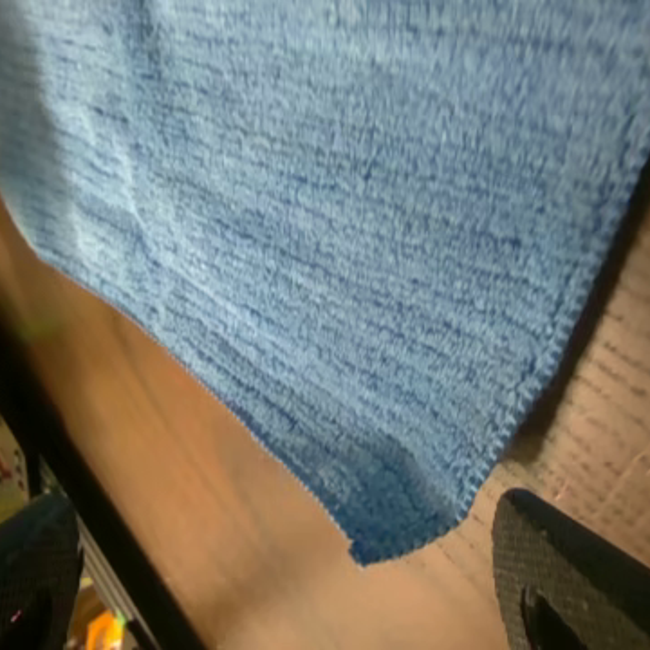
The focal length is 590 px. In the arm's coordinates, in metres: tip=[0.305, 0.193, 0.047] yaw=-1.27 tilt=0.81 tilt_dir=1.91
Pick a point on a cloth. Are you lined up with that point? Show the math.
Cloth: pixel (325, 177)
Going straight down, the gripper lands at: (469, 398)
Gap right in the image ≈ -0.047 m
Gap up in the image ≈ 0.041 m
Image right, in the arm's axes = (cos(yaw), sin(yaw)) = (cos(-1.27), sin(-1.27)) = (0.296, -0.955)
Image up, in the arm's axes = (-sin(yaw), cos(yaw)) = (0.955, 0.296)
Move = gap right × image right + gap up × image up = -0.047 × (0.296, -0.955) + 0.041 × (0.955, 0.296) = (0.025, 0.057) m
Target = tip + move = (0.305, 0.193) + (0.025, 0.057) = (0.330, 0.250) m
Distance to move = √(0.025² + 0.057²) = 0.062 m
Lined up (within 0.02 m)? 0.062 ≥ 0.02, so no
